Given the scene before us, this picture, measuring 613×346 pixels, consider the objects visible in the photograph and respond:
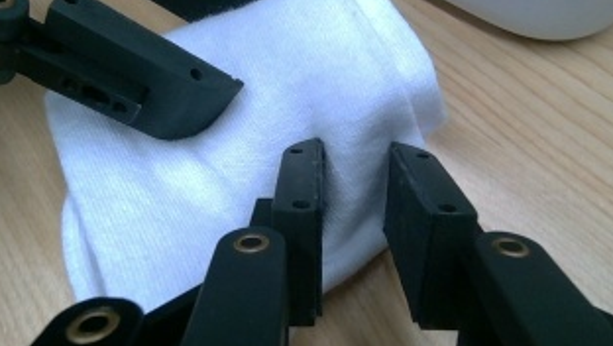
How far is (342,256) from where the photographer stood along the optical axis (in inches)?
3.65

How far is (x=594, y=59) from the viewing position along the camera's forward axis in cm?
13.4

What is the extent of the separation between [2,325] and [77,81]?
0.067m

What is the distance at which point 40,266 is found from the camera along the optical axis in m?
0.118

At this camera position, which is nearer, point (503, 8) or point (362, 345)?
point (362, 345)

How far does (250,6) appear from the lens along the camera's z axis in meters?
0.130

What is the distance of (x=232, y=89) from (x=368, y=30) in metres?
0.039

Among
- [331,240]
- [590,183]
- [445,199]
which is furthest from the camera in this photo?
[590,183]

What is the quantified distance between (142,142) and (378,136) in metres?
0.068

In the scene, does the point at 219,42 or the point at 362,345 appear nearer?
the point at 362,345

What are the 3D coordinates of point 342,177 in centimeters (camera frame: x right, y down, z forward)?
(0.8, 0.1, 9.5)

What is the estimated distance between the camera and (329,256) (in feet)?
0.302

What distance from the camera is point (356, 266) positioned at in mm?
95

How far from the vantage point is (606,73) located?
0.430 ft

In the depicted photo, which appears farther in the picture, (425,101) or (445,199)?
(425,101)

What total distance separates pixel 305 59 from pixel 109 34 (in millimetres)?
47

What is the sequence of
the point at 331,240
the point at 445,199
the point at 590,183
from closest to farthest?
the point at 445,199, the point at 331,240, the point at 590,183

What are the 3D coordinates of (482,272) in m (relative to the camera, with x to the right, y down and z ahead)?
(0.026, 0.015, 0.062)

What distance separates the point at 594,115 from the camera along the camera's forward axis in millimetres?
124

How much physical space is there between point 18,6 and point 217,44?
0.055 meters

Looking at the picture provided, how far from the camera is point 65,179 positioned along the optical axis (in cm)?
11.8

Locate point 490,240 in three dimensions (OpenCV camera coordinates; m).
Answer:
(0.029, 0.011, 0.067)

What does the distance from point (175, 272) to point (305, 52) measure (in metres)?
0.063
